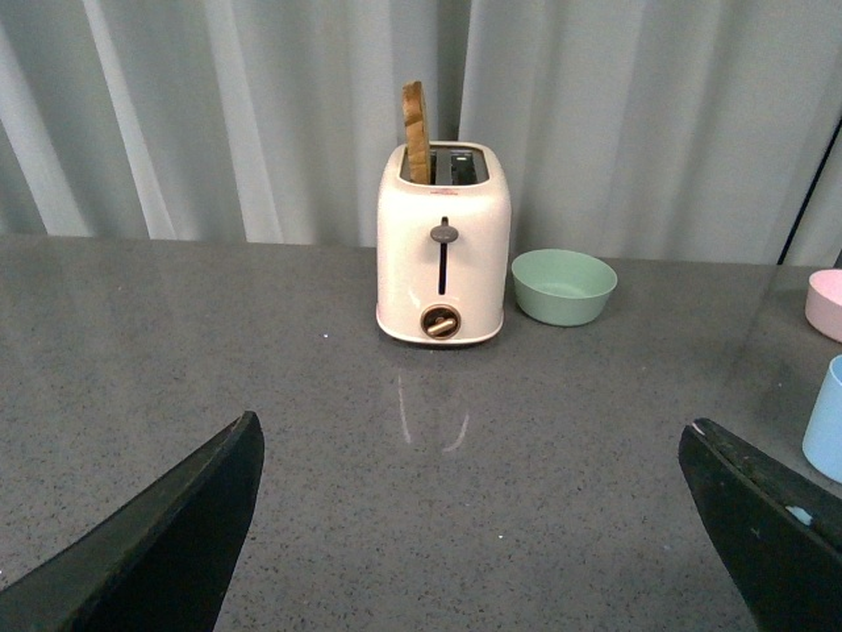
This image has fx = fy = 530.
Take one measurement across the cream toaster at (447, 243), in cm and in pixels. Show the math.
Actual span ≈ 12.4 cm
Opposite edges: (376, 243), (508, 243)
Span in the image = 508 − 376 = 132 px
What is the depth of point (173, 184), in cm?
73.4
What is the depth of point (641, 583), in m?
0.333
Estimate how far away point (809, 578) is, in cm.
7.1
